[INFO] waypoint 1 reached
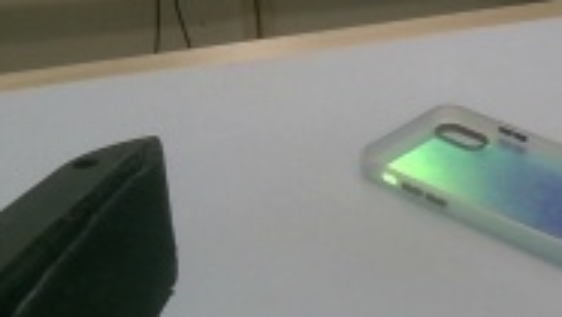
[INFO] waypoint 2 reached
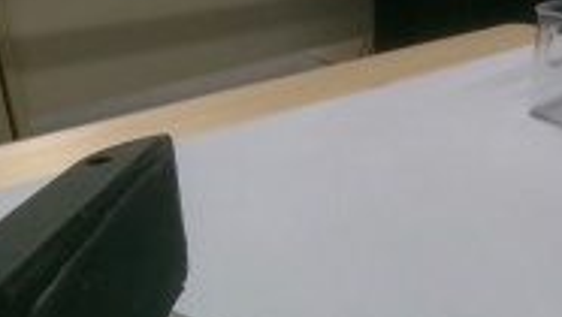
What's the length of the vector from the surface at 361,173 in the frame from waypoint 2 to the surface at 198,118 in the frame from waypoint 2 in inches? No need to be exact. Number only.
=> 6
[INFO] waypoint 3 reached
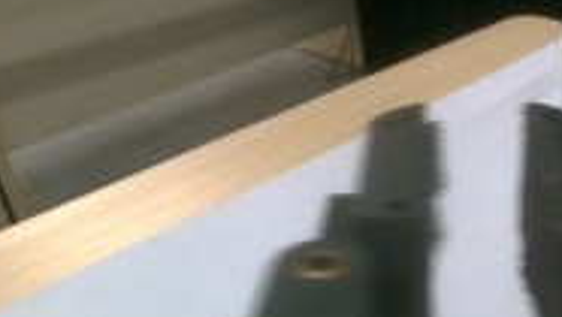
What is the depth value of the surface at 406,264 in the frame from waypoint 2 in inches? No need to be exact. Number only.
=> 11
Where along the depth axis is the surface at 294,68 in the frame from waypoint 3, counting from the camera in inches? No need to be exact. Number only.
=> 91
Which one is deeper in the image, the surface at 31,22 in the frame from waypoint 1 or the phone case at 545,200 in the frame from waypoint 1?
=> surface at 31,22 in the frame from waypoint 1
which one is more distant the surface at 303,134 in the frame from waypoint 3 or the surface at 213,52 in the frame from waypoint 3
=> surface at 213,52 in the frame from waypoint 3
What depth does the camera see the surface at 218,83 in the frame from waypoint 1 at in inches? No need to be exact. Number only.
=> 16
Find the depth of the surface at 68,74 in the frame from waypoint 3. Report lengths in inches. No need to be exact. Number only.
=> 57
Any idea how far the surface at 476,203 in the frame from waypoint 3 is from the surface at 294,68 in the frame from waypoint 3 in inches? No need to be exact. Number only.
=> 79
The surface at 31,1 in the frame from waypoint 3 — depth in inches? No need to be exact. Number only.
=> 54
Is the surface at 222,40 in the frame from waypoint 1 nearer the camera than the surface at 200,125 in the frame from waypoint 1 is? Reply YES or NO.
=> NO
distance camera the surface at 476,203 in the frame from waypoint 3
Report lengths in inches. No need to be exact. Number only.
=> 13
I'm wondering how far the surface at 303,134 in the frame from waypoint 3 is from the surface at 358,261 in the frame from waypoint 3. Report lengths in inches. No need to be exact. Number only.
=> 15
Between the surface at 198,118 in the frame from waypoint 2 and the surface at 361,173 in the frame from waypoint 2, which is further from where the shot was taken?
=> surface at 198,118 in the frame from waypoint 2
